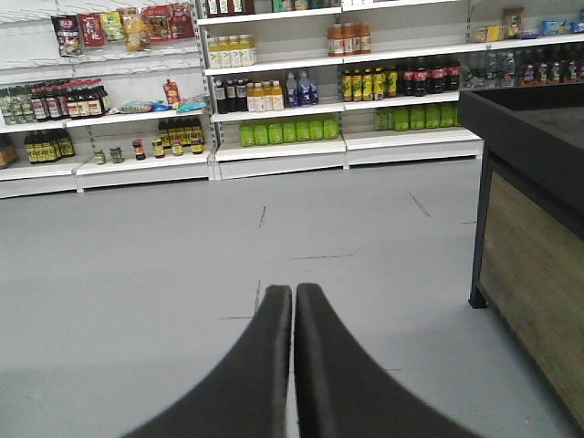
Which of pixel x=193, y=318 and pixel x=239, y=407 is the camera farther from?
Options: pixel x=193, y=318 | pixel x=239, y=407
Answer:
pixel x=193, y=318
Taking pixel x=132, y=283 as the closer one, how much farther is pixel x=189, y=191?
Options: 1.70m | 0.99m
Answer:
0.99m
Which of pixel x=322, y=296 and pixel x=328, y=258 is at the greater distance from the camera?
Options: pixel x=322, y=296 | pixel x=328, y=258
Answer:
pixel x=328, y=258
What distance separates pixel x=171, y=245 from the camera?
Options: 2.25m | 1.25m
Answer:
2.25m
How far is pixel x=171, y=245 from pixel x=322, y=296?
Options: 7.53m | 4.10m | 2.24m | 1.22m
Answer:
2.24m
